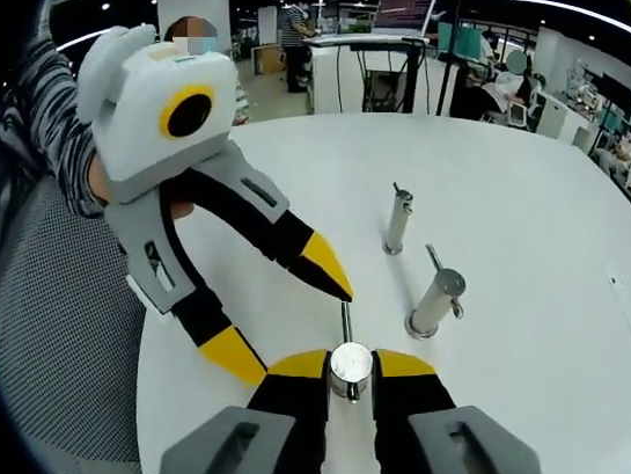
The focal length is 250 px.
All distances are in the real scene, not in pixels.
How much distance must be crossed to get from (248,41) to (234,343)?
5.62 meters

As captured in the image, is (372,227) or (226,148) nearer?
(226,148)

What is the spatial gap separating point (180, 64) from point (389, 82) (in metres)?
2.63

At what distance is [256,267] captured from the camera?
8.47 inches

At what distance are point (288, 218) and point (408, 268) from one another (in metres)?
0.12

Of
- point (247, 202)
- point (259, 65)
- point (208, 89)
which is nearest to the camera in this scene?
point (208, 89)

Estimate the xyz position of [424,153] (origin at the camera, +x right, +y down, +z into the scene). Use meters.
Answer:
(0.166, -0.131, 0.338)

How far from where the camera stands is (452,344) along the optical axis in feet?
0.50

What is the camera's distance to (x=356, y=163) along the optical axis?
0.32m

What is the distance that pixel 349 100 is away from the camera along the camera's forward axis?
5.879ft

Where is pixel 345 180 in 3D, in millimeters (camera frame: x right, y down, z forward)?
(36, -70, 295)

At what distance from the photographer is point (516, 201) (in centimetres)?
25.8

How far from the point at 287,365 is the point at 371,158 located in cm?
30.1

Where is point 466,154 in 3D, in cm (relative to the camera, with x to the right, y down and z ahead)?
(25.0, -14.2, 34.1)

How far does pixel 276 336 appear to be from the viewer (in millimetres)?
171

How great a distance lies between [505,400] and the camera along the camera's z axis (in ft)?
0.36

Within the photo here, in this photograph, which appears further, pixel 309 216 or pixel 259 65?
pixel 259 65

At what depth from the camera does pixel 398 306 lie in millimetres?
179

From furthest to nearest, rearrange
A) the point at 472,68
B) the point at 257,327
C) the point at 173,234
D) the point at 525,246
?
1. the point at 472,68
2. the point at 525,246
3. the point at 257,327
4. the point at 173,234

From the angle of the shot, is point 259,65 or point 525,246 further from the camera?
point 259,65

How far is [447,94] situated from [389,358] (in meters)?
2.23

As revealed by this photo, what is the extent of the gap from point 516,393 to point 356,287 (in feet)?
0.55

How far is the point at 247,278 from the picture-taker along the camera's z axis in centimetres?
20.7
